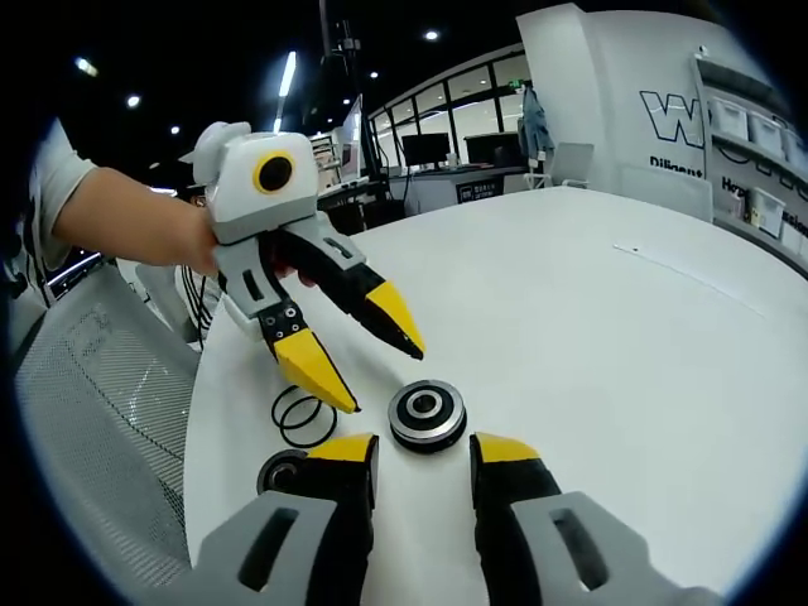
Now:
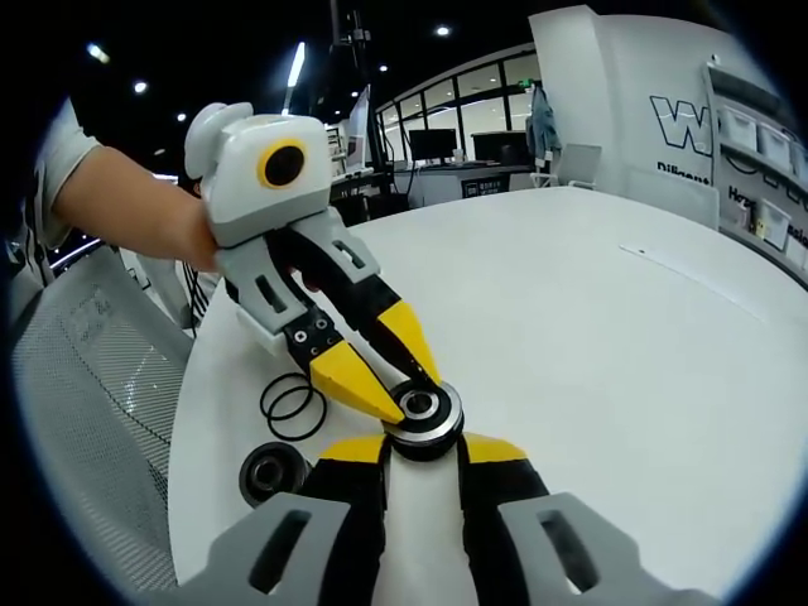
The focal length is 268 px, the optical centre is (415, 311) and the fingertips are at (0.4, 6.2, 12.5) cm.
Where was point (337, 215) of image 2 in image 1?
[326, 217]
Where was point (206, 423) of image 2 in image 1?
[218, 433]
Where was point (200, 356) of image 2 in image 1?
[208, 367]
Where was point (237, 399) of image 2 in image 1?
[248, 409]
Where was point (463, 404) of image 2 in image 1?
[464, 402]
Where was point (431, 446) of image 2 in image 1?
[435, 444]
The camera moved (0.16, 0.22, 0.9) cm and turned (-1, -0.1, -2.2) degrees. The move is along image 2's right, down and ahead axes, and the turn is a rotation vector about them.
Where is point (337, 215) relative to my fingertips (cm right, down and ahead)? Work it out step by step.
Match in image 1: (326, 217)
Lens distortion: small
With the camera's turn undone = (326, 217) rotated by (1, 0.1, 2.2) degrees = (330, 208)
Parallax in x = 330 - 337 = -7 px, too small to triangulate
Estimated depth ~ 16.4 cm
Right of the camera ~ -5.2 cm
Down from the camera ~ -6.3 cm
From the fingertips = (right, down, depth) - fingertips = (-5.2, -6.3, 16.4) - (0.4, 6.2, 12.5) = (-5.6, -12.5, 3.9) cm
Between the fingers? no
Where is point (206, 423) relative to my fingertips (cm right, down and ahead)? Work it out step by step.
Match in image 1: (218, 433)
Lens distortion: too large to triangulate
Estimated depth ~ 14.5 cm
Right of the camera ~ -16.1 cm
Down from the camera ~ 8.6 cm
From the fingertips = (right, down, depth) - fingertips = (-16.1, 8.6, 14.5) - (0.4, 6.2, 12.5) = (-16.5, 2.4, 2.0) cm
Between the fingers? no
